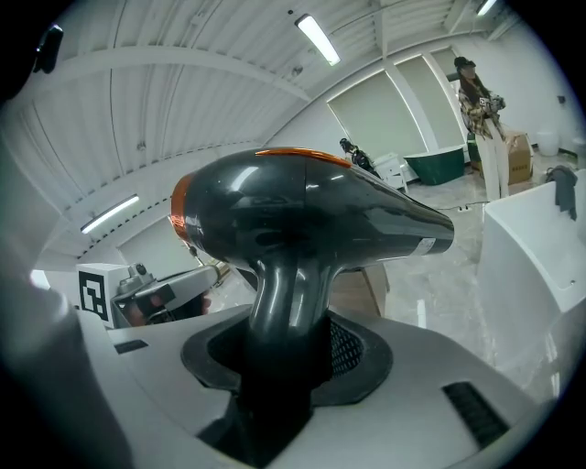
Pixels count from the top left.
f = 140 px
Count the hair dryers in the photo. One hair dryer
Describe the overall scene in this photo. A glossy dark hair dryer with copper-coloured trim fills the middle of a wide fisheye view, rising from a pale gripper. Behind it is a bright white room with a ribbed, curved-looking ceiling and a shiny floor. A person in a cap and patterned top stands at the upper right, near a dark green container and a cardboard box.
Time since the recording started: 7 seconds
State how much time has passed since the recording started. 7 seconds
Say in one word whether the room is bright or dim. Bright
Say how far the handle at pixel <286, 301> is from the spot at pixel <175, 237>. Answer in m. Looks like 4.72 m.
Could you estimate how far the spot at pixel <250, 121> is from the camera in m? It's about 2.40 m away.
